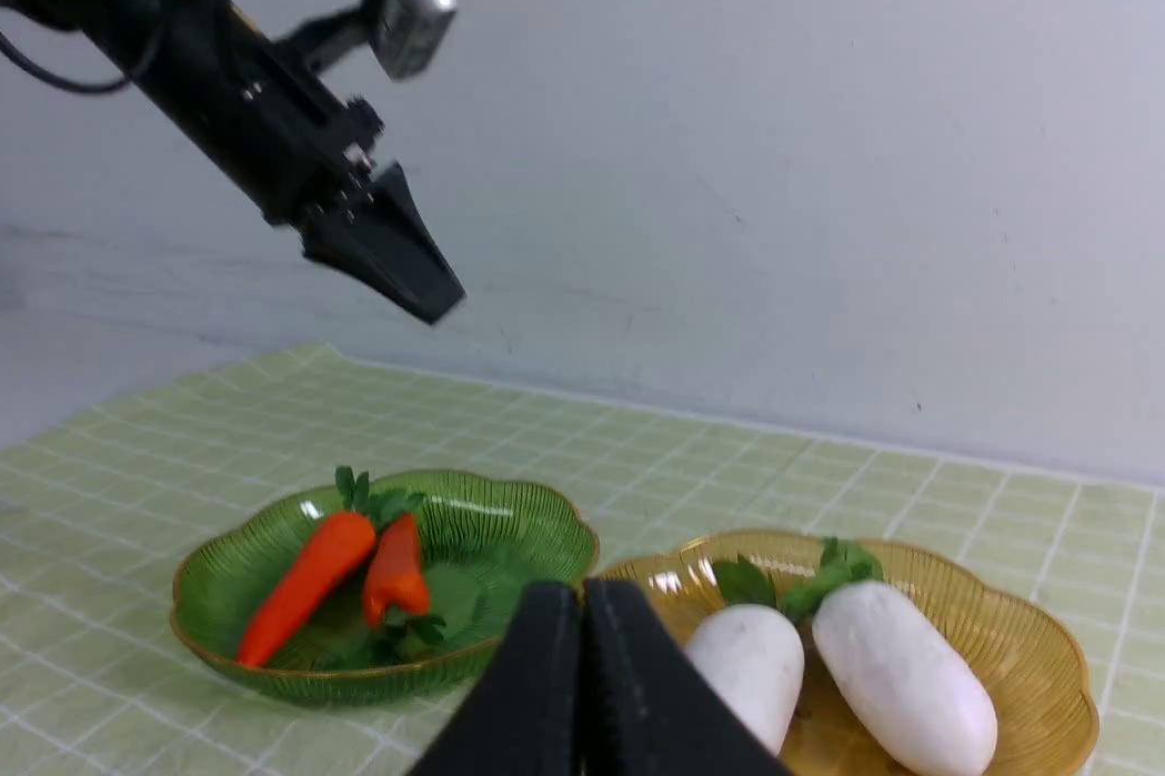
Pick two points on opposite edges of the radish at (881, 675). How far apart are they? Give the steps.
Actual size ≈ 5.5 cm
Opposite edges: (849, 704), (935, 628)
Size in the image = √((935 - 849)² + (704 - 628)²) = 115 px
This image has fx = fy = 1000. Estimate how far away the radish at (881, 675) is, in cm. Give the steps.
Depth = focal length × actual size / size in the image = 1000 × 5.5 / 115 = 47.8 cm
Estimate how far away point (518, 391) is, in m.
1.001
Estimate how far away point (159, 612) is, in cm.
63.3
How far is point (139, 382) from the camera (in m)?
1.112
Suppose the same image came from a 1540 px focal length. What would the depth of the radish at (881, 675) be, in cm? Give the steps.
Depth = focal length × actual size / size in the image = 1540 × 5.5 / 115 = 73.7 cm
